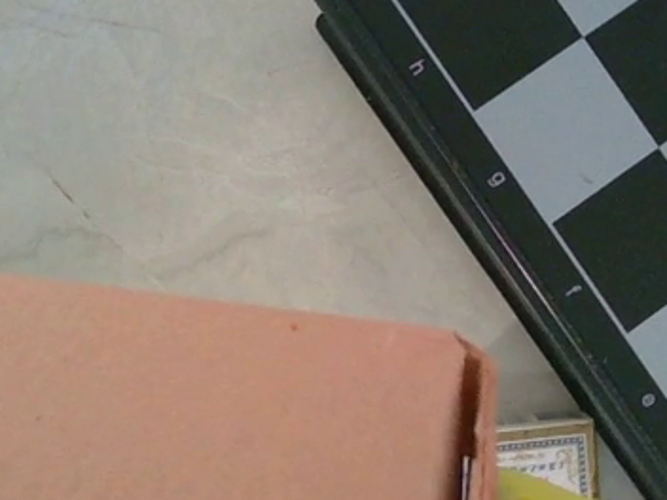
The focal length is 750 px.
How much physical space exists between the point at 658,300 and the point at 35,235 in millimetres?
200

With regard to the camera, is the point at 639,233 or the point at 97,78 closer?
the point at 639,233

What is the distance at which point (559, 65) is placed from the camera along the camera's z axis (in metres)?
0.210

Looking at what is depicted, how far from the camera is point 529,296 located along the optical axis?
0.212m

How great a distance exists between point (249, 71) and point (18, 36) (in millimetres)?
76

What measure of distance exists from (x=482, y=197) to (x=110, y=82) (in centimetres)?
13.2

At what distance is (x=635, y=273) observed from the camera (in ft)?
0.688

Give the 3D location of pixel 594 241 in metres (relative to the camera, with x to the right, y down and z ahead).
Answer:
(0.076, -0.002, 0.210)

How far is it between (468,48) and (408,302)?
0.088 meters

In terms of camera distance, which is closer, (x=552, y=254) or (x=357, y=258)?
(x=552, y=254)

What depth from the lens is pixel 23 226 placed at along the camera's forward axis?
0.259 metres

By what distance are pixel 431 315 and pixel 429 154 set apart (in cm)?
6.5

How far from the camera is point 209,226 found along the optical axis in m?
0.257

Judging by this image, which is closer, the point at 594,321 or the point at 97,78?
the point at 594,321

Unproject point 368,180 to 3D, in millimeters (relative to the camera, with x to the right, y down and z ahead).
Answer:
(12, -24, 254)

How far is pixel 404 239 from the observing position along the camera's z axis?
25.4 centimetres

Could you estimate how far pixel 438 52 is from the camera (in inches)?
8.33

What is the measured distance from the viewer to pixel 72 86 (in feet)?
0.847

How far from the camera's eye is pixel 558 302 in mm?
211

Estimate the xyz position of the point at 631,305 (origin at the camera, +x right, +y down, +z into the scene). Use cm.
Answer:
(8.7, 1.7, 21.0)

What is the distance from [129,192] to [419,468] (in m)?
0.211
